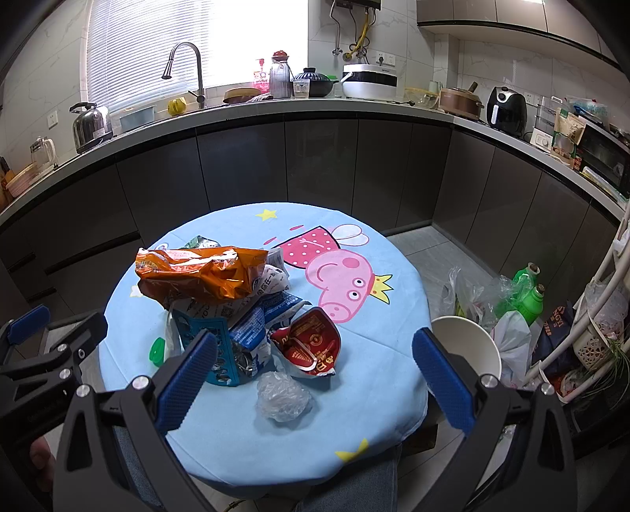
Give the pixel coordinates of a red wrapper.
(x=309, y=343)

Determine whether the orange foil snack bag at (x=201, y=272) or pixel (x=220, y=158) is closer to the camera.
the orange foil snack bag at (x=201, y=272)

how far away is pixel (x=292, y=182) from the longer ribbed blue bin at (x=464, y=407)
I don't see the longer ribbed blue bin anywhere in the frame.

What's the depth of pixel (x=172, y=170) in this frame?
29.6 inches

Locate a white bin and estimate the distance from the camera (inches).
(x=469, y=347), 17.1 inches

